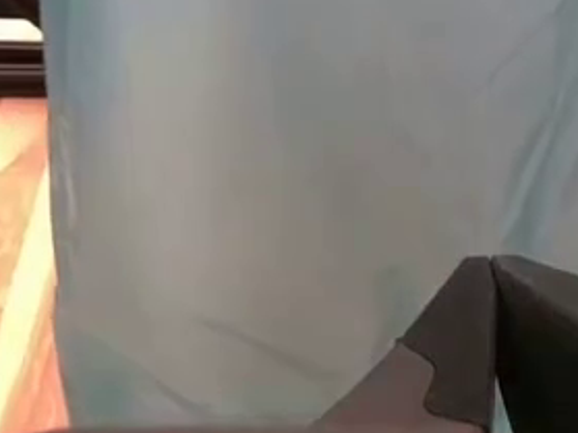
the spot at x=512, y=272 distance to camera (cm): 9
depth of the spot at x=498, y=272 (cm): 9
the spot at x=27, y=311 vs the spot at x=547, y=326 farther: spot at x=27, y=311
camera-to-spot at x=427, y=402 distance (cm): 6
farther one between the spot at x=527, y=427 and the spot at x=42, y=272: spot at x=42, y=272
